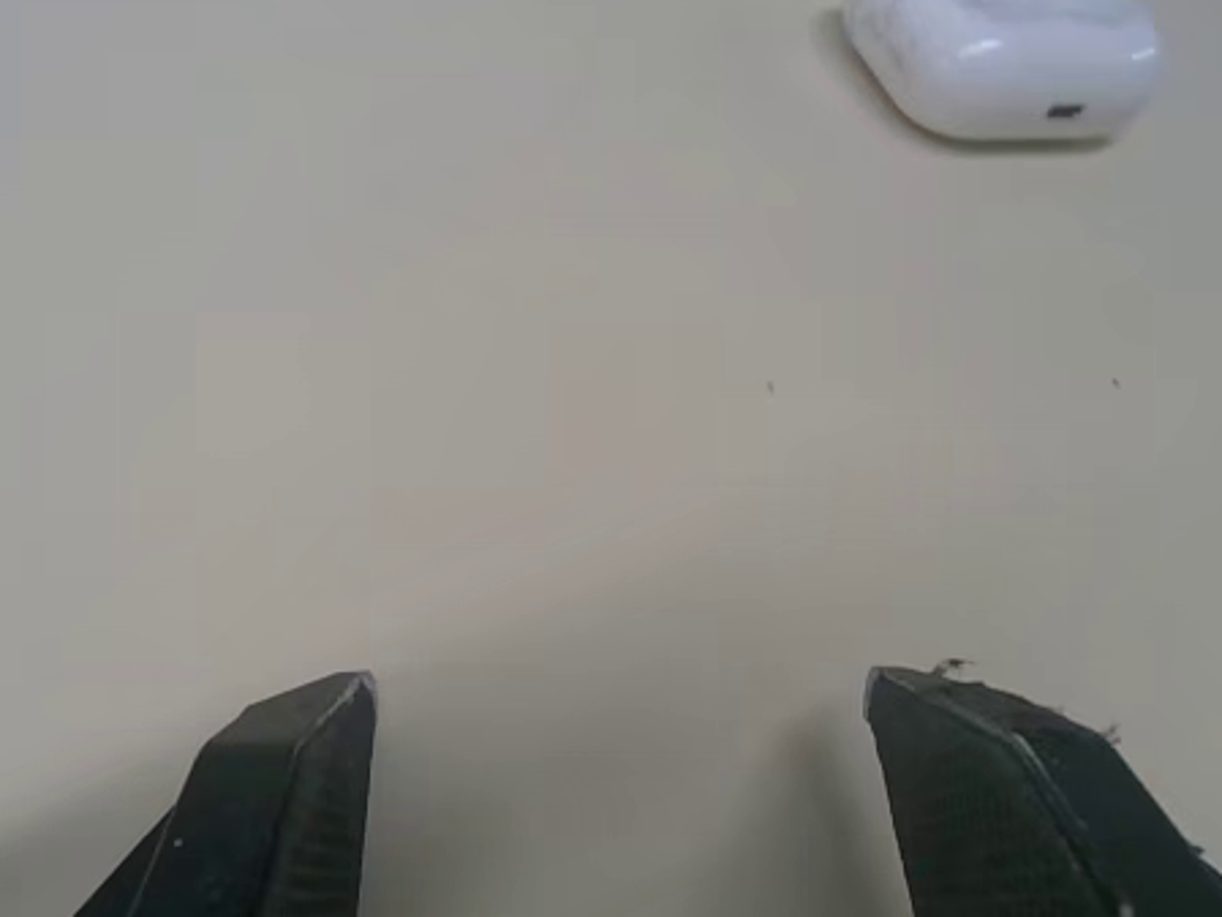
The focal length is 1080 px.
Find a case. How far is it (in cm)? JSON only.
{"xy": [1005, 42], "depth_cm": 17.7}
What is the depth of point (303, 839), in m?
0.074
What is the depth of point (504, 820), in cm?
10.4
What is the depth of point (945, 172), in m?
0.185
